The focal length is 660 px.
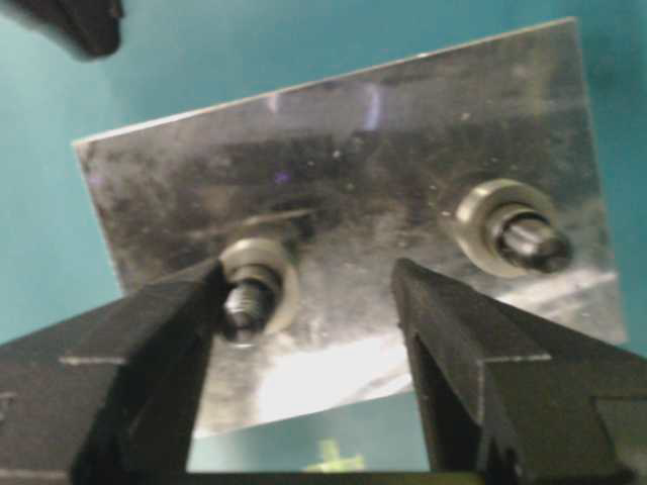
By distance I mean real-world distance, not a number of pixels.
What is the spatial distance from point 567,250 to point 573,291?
6.5cm

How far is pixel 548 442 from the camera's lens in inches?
3.06

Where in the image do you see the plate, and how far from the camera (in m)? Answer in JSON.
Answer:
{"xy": [334, 132], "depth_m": 0.191}

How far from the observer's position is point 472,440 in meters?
0.117

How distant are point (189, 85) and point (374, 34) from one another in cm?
6.1

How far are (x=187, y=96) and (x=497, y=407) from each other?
0.524 feet

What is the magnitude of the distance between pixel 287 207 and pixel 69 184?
0.078 metres

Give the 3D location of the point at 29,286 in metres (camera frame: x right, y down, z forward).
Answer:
(-0.100, 0.012, 0.226)

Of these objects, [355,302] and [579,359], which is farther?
[355,302]

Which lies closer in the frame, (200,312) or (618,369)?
(618,369)

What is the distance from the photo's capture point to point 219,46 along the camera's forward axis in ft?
0.686

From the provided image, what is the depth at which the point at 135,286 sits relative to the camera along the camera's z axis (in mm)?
201

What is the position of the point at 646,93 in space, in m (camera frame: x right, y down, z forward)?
(0.106, -0.052, 0.214)

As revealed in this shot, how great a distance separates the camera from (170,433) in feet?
0.391

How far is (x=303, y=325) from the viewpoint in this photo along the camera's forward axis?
0.204 metres

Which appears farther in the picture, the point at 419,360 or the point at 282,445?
the point at 282,445

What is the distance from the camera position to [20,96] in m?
0.212

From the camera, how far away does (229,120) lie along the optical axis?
0.190 metres
